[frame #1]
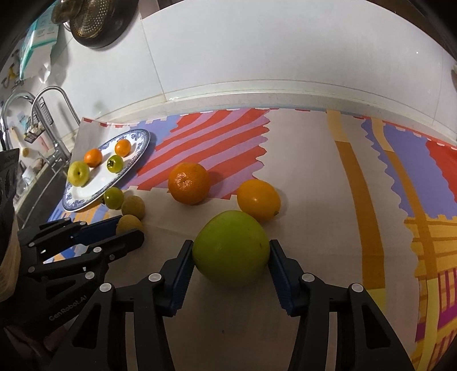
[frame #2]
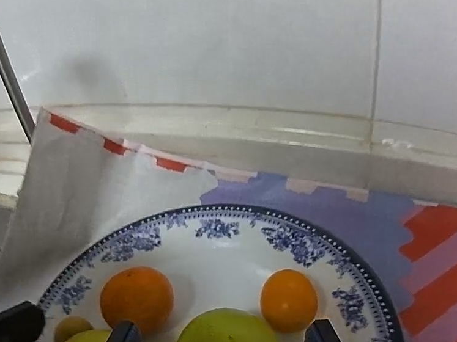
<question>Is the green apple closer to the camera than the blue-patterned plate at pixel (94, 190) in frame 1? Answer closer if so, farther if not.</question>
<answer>closer</answer>
